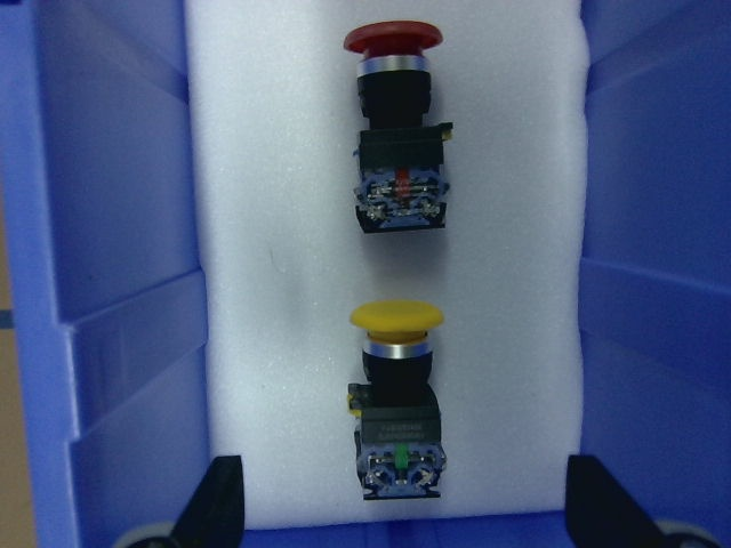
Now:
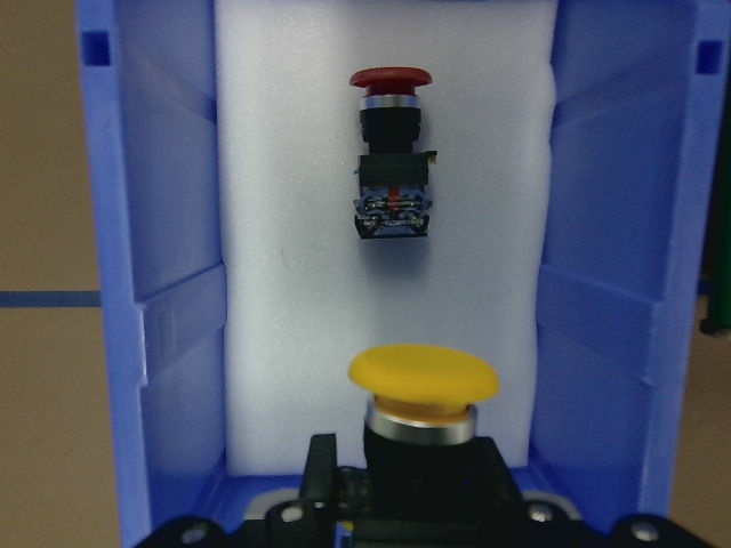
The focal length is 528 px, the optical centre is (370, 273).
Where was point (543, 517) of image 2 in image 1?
on the gripper
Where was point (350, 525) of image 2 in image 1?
moved
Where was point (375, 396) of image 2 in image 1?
moved
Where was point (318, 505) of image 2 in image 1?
on the gripper
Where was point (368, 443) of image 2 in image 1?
moved
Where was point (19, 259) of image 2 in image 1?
out of view
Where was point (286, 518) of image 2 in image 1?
on the gripper
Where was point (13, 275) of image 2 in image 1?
out of view
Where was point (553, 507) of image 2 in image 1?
on the gripper
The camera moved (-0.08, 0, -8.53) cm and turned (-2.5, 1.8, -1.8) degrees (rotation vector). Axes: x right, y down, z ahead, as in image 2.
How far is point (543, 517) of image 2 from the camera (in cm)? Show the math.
Match in image 1: it moves with the camera, so can't triangulate
Estimated depth ≈ 11.0 cm
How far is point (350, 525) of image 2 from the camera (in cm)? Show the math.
Match in image 1: it moved, so can't triangulate
Estimated depth ≈ 13.4 cm
